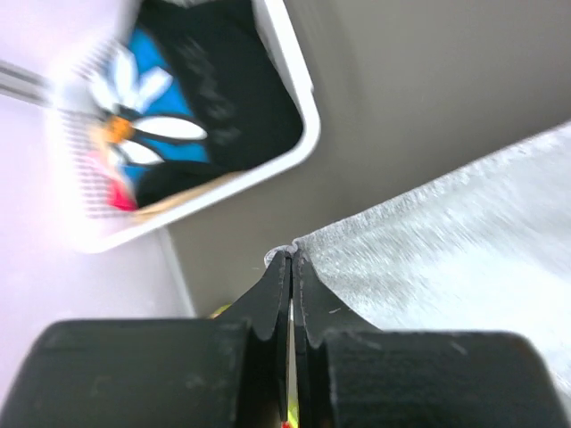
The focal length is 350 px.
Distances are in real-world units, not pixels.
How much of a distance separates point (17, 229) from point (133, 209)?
0.445 ft

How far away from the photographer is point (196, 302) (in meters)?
0.503

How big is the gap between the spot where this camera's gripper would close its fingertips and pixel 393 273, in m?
0.266

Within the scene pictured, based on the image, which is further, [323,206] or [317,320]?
[323,206]

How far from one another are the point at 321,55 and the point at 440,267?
0.970 feet

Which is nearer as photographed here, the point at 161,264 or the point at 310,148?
the point at 310,148

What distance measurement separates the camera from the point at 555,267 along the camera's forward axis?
32.8 cm

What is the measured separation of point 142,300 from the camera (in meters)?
0.511

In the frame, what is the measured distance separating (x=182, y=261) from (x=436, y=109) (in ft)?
1.300

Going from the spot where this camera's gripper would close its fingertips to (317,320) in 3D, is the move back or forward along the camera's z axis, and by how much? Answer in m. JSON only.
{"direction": "back", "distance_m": 0.073}

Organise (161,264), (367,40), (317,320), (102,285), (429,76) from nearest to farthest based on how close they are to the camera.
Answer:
(317,320)
(429,76)
(367,40)
(102,285)
(161,264)

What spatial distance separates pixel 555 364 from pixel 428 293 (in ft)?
0.414

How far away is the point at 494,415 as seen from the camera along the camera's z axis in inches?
1.13

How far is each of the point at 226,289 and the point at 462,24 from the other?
434mm

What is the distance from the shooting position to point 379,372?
31 mm

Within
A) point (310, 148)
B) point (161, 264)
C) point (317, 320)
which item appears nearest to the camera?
point (317, 320)

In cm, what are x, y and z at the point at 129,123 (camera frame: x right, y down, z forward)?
(-20.5, -11.7, 44.4)

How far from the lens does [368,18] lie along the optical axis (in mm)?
424

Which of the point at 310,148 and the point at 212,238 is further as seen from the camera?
the point at 212,238

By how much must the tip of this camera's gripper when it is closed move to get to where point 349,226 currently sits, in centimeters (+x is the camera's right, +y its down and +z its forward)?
(6.8, -0.6, 26.0)

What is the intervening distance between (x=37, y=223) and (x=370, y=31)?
1.541ft

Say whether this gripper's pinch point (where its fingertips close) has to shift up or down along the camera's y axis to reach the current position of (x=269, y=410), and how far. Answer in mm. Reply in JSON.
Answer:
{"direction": "down", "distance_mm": 18}

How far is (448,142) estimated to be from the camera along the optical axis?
38.3cm

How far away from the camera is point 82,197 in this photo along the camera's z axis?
0.463 metres

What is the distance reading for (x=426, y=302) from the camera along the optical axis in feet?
1.217

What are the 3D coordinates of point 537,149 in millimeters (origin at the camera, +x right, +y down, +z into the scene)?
(244, -64, 340)

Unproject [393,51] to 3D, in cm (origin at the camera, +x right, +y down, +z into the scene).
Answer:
(12.2, -19.4, 41.0)
